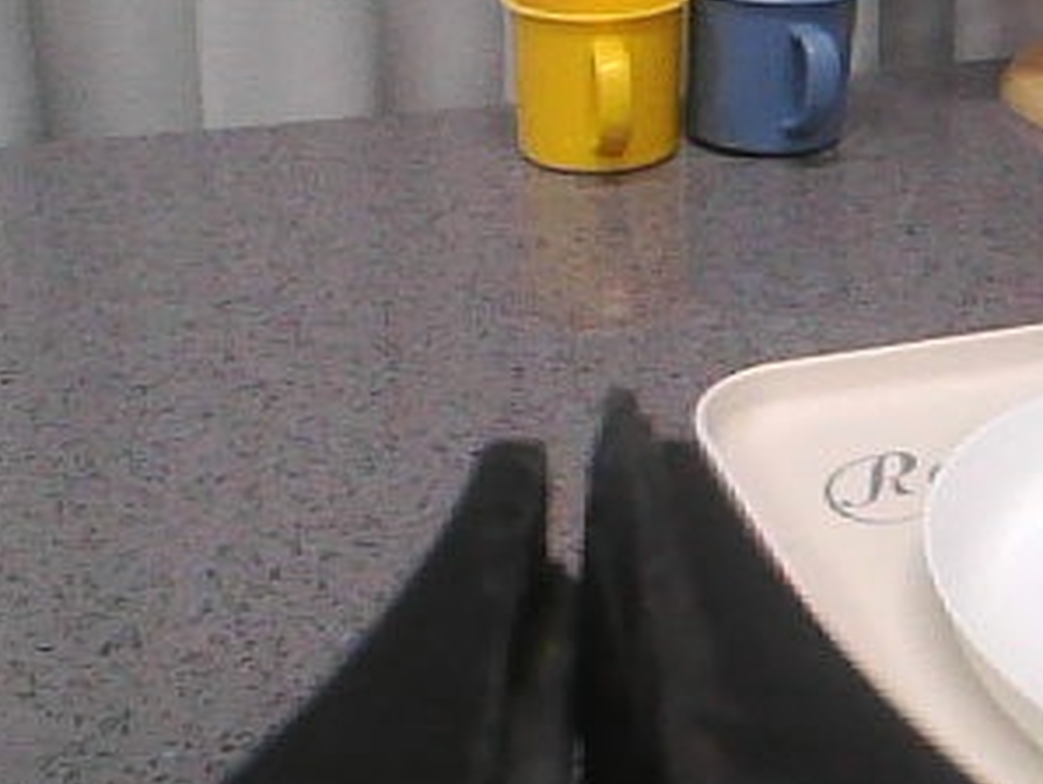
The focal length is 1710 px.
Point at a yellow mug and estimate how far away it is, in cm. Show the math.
Position in the image: (600, 29)
Edges: (516, 70), (680, 70)
Span in the image = 680 - 516 = 164 px
True span ≈ 6.7 cm
Depth = focal length * true span / span in the image = 1710 * 6.7 / 164 = 69.9 cm
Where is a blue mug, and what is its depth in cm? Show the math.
Position in the image: (771, 19)
Edges: (692, 52), (850, 56)
Span in the image = sqrt((850 - 692)^2 + (56 - 52)^2) = 158 px
True span ≈ 6.7 cm
Depth = focal length * true span / span in the image = 1710 * 6.7 / 158 = 72.5 cm
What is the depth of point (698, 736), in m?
0.08
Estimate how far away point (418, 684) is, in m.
0.09
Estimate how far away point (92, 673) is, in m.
0.39
